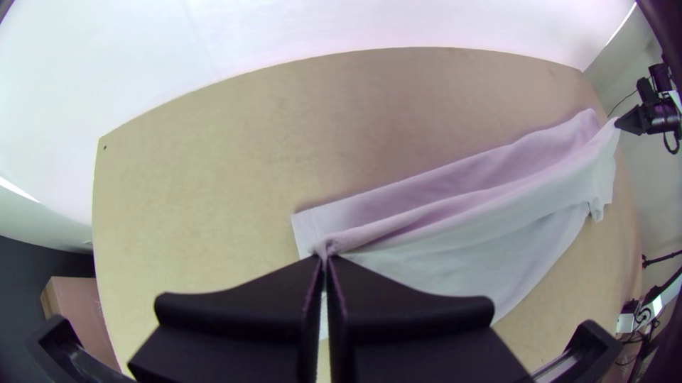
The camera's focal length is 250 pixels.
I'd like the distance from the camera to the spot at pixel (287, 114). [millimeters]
Roughly 265 millimeters from the viewpoint.
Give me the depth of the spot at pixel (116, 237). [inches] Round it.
Somewhere near 9 inches.
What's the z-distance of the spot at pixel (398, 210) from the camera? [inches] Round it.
That's 9 inches.
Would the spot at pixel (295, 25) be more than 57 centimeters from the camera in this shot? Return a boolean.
false
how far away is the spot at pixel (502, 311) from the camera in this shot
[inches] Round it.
It's about 8 inches away.
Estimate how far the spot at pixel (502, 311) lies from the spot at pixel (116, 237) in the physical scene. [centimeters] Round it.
About 47 centimeters, straight-line.
